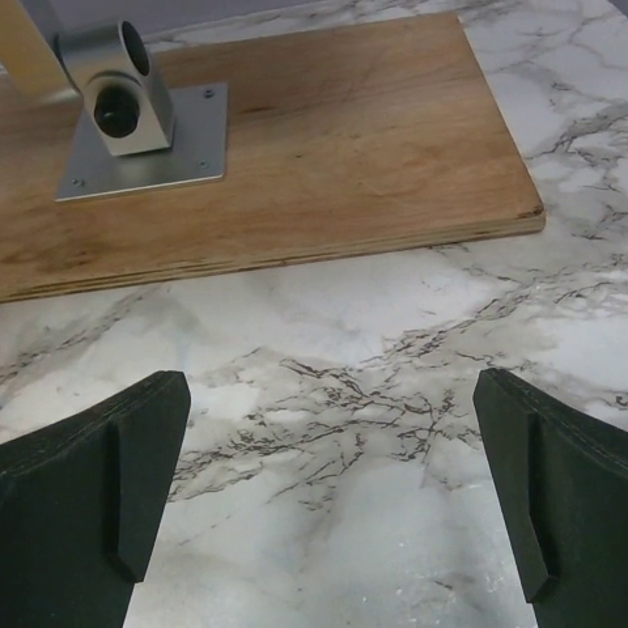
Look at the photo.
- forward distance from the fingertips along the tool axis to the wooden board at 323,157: 19 centimetres
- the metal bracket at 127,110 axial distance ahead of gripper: 18 centimetres
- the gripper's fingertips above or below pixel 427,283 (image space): below
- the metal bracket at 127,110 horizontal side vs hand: left
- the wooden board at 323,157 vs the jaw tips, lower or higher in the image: higher
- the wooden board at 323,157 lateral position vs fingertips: left 1 centimetre
